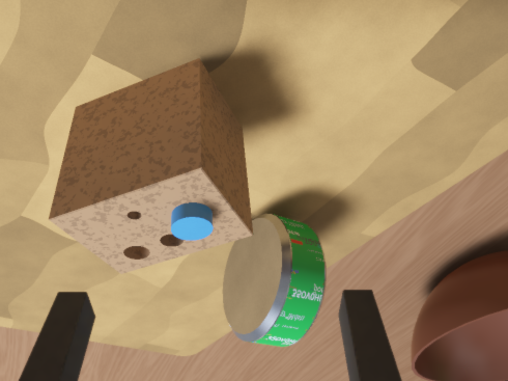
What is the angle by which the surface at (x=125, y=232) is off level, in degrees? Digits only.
0
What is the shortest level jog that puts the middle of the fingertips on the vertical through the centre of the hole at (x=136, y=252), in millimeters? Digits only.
85
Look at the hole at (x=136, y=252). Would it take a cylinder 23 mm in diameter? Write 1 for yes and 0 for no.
0
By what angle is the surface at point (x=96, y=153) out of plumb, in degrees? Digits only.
0
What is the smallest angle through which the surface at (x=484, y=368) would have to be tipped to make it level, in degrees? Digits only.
72
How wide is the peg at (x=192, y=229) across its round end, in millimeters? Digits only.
18
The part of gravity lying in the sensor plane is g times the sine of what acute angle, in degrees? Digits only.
53
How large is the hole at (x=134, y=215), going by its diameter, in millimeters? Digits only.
6
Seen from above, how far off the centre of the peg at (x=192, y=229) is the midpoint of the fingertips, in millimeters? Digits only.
47
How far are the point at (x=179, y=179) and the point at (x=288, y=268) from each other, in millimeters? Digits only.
125
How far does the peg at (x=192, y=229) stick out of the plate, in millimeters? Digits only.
8
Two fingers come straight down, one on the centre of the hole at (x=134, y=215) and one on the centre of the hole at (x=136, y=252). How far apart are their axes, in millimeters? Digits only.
32
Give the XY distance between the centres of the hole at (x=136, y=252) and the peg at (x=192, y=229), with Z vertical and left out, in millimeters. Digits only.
41
